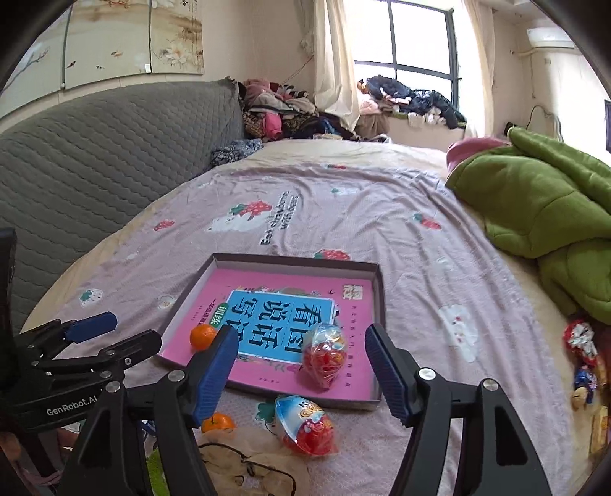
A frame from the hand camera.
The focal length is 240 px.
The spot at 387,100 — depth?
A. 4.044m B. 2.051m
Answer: B. 2.051m
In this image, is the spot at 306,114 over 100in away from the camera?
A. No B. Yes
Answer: A. No
